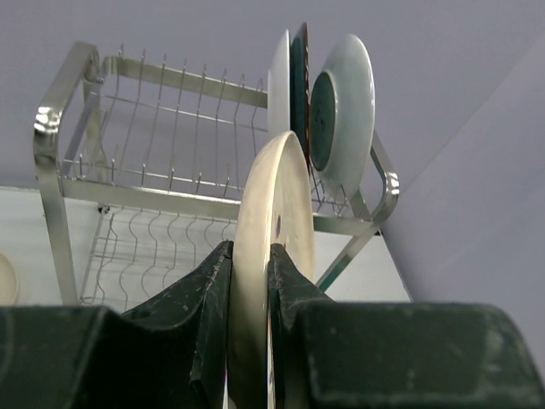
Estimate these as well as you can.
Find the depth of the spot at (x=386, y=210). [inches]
approximately 17.2 inches
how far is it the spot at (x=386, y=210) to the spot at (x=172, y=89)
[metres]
approximately 0.437 metres
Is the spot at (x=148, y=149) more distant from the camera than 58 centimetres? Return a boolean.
true
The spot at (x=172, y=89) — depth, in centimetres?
approximately 63.6 centimetres
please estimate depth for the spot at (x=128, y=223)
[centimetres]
approximately 71.1 centimetres
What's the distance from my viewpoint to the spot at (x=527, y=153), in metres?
approximately 0.697 metres
